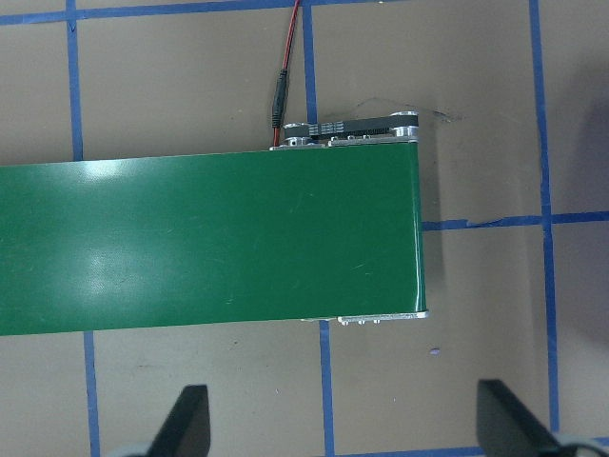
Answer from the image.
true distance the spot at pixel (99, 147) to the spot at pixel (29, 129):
7.4 cm.
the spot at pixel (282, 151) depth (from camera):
38.3 cm.
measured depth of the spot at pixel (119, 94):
44.7 cm.
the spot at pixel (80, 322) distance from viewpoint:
38.1 cm.
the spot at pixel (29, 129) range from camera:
44.6 cm.
